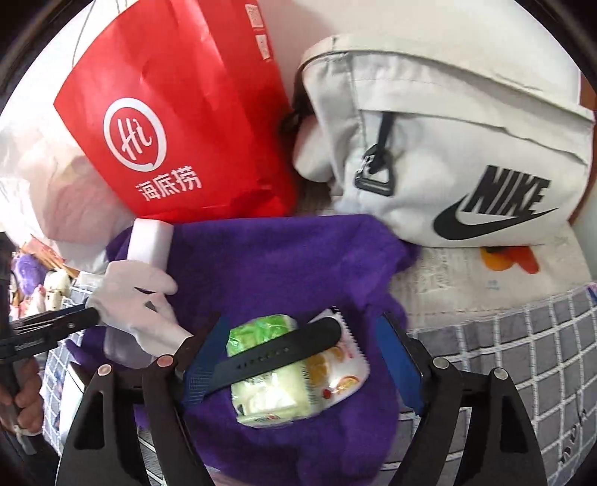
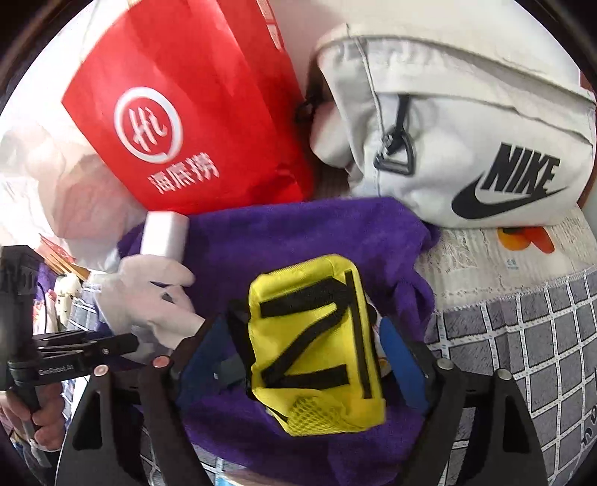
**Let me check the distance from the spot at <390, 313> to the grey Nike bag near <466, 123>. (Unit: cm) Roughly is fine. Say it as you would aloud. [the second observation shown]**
fourteen centimetres

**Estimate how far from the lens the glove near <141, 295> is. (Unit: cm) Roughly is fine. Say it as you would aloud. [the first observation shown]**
nineteen centimetres

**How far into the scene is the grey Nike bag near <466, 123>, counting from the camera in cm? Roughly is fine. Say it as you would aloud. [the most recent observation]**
eleven centimetres

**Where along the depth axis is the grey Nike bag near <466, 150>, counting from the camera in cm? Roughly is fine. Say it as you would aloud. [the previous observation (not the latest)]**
twelve centimetres

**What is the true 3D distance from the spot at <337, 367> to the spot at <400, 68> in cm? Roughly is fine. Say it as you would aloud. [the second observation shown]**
nineteen centimetres

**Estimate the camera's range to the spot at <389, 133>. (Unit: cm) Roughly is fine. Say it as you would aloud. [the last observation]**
fifteen centimetres

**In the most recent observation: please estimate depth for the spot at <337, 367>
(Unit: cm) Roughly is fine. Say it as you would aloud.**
eleven centimetres

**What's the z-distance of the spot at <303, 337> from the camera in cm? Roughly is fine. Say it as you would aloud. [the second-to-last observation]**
fourteen centimetres

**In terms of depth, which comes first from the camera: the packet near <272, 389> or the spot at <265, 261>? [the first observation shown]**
the packet near <272, 389>

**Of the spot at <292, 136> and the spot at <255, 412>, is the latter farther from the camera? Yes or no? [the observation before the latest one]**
no

